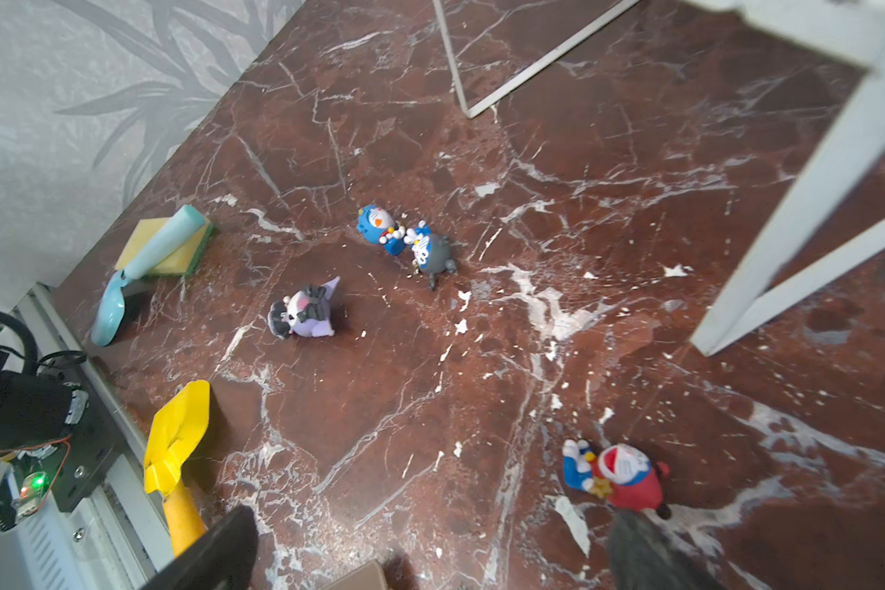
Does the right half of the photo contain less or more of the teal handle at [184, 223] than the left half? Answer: less
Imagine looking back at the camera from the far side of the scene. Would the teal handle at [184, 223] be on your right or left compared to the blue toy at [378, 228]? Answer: right
